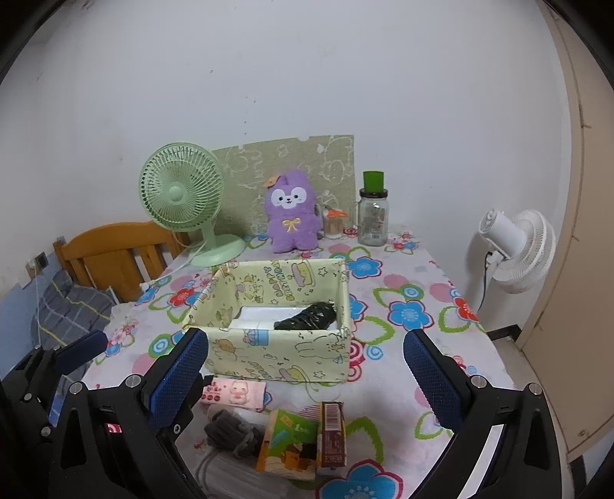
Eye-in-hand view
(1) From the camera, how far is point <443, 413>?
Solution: ~63 mm
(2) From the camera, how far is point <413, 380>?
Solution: ~255 mm
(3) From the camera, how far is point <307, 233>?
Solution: ~588 mm
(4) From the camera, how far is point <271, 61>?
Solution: ~472 mm
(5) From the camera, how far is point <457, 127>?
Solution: ~529 mm
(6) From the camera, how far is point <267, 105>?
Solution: ~543 mm
